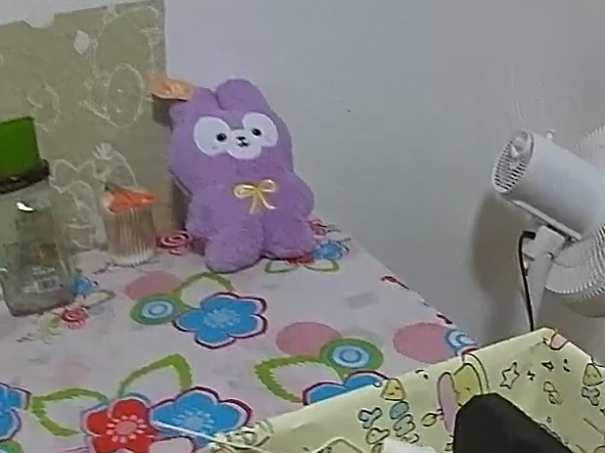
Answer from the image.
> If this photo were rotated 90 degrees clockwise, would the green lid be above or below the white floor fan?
Above.
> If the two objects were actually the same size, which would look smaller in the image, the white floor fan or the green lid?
The white floor fan.
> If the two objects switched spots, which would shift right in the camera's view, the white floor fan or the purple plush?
The purple plush.
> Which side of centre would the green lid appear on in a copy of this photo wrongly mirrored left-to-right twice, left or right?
Left.
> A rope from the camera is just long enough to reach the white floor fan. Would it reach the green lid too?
Yes.
